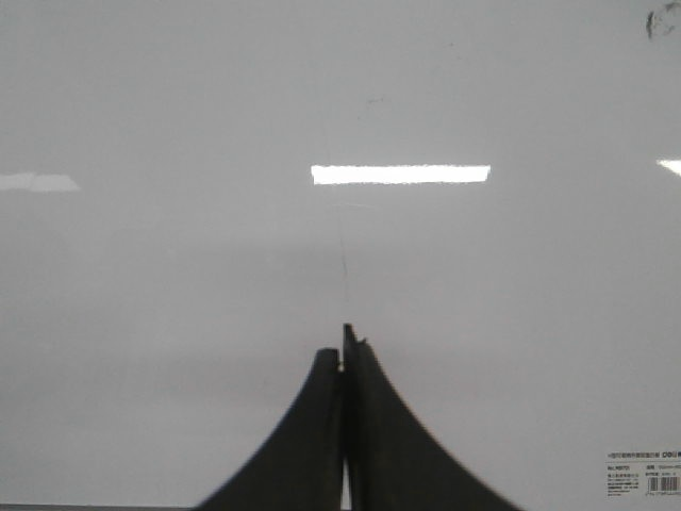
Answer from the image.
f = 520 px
**Question:** up or down in the picture so the gripper points at the printed label at column 646, row 473
**Answer:** down

**Question:** how far do the fingers have to go forward to get to the printed label at column 646, row 473
Measure in millimeters.
**Answer:** approximately 146 millimetres

**Question:** Should the jaws be shifted right to match up with the printed label at column 646, row 473? Return a boolean.
**Answer:** true

